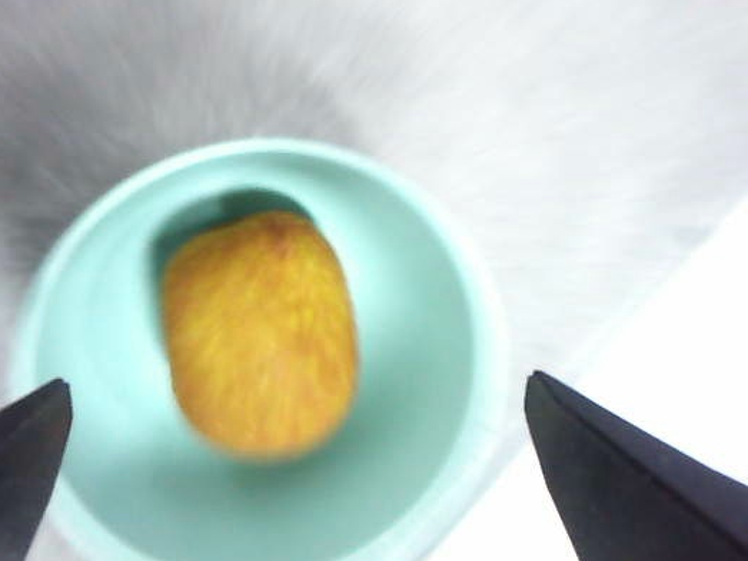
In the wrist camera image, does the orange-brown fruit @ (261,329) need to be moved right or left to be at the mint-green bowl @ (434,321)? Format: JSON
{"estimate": "right"}

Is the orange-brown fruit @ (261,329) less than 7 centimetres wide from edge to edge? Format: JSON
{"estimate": true}

